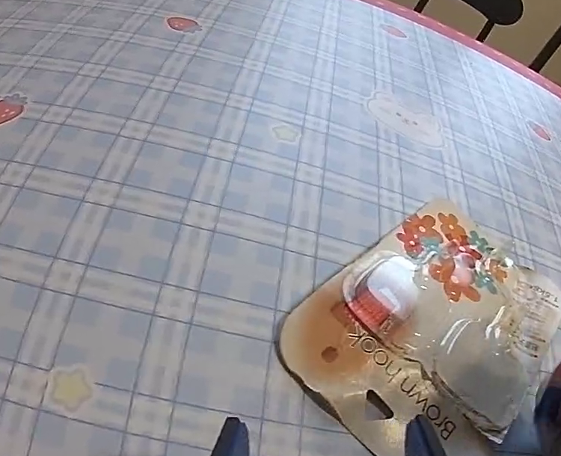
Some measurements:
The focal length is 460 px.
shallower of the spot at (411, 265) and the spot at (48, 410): the spot at (48, 410)
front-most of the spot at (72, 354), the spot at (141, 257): the spot at (72, 354)
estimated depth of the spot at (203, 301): 19.5 centimetres
